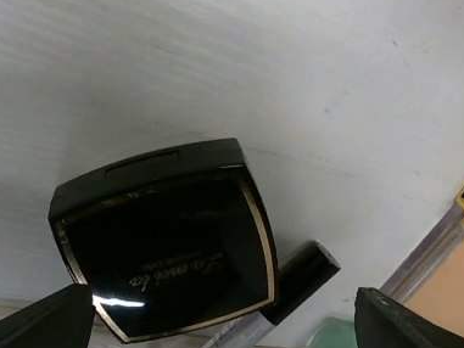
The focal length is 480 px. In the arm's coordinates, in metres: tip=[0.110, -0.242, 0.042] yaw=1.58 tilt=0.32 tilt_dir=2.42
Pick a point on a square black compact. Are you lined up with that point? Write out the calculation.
Square black compact: at (168, 245)
Where the gripper would land: (213, 270)
Gap right in the picture ≈ -0.014 m
Gap up in the picture ≈ 0.012 m
Picture right, in the arm's axes = (cos(yaw), sin(yaw)) = (cos(1.58), sin(1.58)) = (-0.009, 1.000)
Picture up, in the arm's axes = (-sin(yaw), cos(yaw)) = (-1.000, -0.009)
Move = gap right · picture right + gap up · picture up = -0.014 · (-0.009, 1.000) + 0.012 · (-1.000, -0.009) = (-0.012, -0.014) m
New position = tip + move = (0.110, -0.242) + (-0.012, -0.014) = (0.098, -0.256) m
Length of the move = √((-0.012)² + (-0.014)²) = 0.018 m
Lined up (within 0.02 m)? 0.018 < 0.02, so yes
